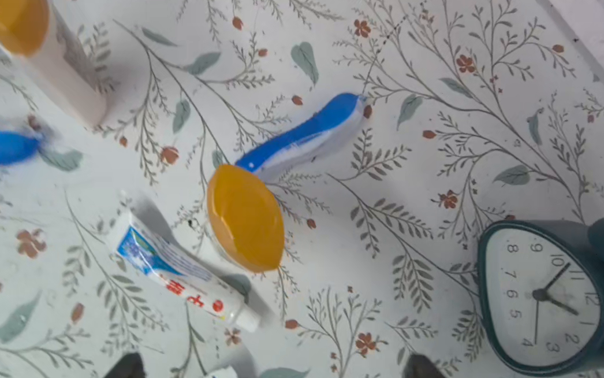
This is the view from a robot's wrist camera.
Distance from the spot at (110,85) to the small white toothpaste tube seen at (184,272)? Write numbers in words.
thirteen centimetres
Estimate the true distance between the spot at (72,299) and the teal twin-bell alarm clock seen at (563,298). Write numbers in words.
twenty-nine centimetres
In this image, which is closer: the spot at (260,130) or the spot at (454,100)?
the spot at (260,130)
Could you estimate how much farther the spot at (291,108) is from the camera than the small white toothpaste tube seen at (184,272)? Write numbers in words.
four centimetres
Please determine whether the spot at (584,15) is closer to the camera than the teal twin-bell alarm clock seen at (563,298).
no
